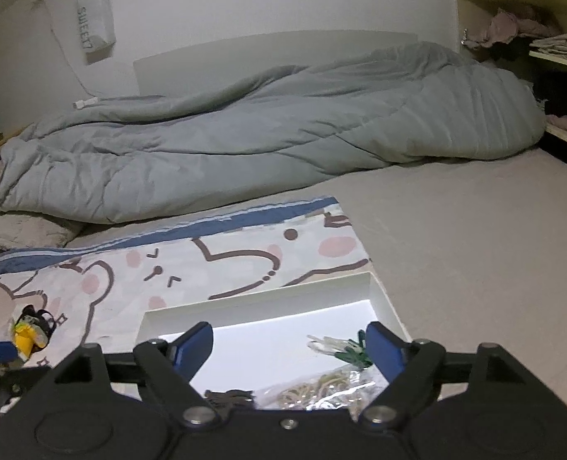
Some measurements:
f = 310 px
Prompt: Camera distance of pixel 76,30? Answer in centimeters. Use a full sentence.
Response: Seen from the camera, pixel 76,30 lies at a depth of 85.0 cm.

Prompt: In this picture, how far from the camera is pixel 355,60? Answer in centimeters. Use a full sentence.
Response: The distance from the camera to pixel 355,60 is 93.4 cm.

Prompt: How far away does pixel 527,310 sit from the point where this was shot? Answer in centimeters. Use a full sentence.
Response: From the viewpoint of this photo, pixel 527,310 is 34.4 cm away.

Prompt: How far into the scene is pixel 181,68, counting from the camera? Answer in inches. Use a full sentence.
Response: From the viewpoint of this photo, pixel 181,68 is 40.8 in away.

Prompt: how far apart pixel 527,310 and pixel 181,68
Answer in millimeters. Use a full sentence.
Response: Pixel 527,310 and pixel 181,68 are 1273 mm apart.

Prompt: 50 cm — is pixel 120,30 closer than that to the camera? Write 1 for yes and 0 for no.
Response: 0

